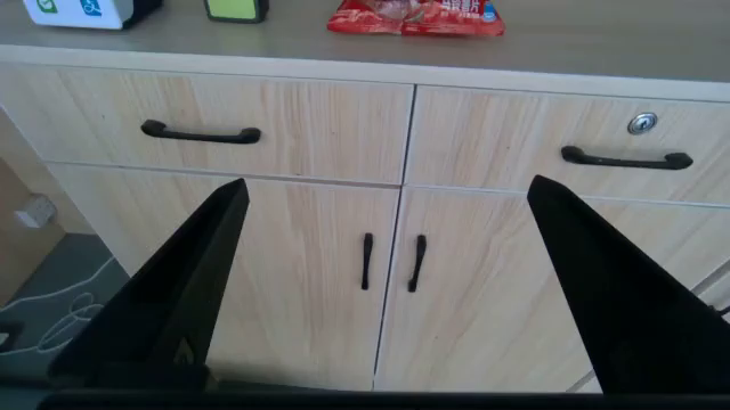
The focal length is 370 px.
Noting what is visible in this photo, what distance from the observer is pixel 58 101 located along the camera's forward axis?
1.190 feet

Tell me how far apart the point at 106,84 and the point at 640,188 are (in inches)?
22.24

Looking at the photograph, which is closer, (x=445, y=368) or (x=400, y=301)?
(x=400, y=301)

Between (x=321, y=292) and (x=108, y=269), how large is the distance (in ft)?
3.481

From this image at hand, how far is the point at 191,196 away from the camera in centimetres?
43.8

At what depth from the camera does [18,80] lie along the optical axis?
0.351 meters

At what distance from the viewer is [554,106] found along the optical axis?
350 millimetres

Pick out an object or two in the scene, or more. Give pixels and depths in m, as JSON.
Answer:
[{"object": "cabinet", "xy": [295, 136], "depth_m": 0.374}]

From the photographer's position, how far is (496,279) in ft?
1.736

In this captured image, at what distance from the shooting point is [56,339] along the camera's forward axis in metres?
1.101

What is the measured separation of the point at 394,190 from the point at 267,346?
1.559 feet

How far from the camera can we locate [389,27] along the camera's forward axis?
14.73 inches

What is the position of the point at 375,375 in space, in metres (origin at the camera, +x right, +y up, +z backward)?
(0.023, -0.358, -0.774)

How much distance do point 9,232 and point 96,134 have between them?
1.151 meters

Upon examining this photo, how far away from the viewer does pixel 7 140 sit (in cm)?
105.1

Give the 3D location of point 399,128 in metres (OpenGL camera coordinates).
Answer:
(0.035, 0.076, -0.367)

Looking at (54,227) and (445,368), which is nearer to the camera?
(445,368)

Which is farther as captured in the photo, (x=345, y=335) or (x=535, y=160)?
(x=345, y=335)
